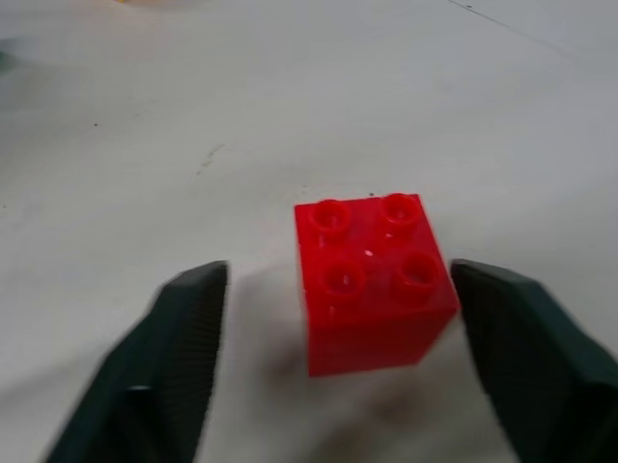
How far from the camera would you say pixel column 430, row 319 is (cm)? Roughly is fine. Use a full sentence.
The range from the camera to pixel column 430, row 319 is 8 centimetres.
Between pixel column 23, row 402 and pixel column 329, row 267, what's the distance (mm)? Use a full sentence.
The direct distance between pixel column 23, row 402 and pixel column 329, row 267 works out to 88 millimetres.
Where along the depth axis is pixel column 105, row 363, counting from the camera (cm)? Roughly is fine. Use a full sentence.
Pixel column 105, row 363 is at a depth of 6 centimetres.
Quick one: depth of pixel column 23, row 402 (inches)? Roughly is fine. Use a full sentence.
In this image, the depth of pixel column 23, row 402 is roughly 4 inches.
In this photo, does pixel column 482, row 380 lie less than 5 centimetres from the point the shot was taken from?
No
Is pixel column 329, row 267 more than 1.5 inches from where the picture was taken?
Yes
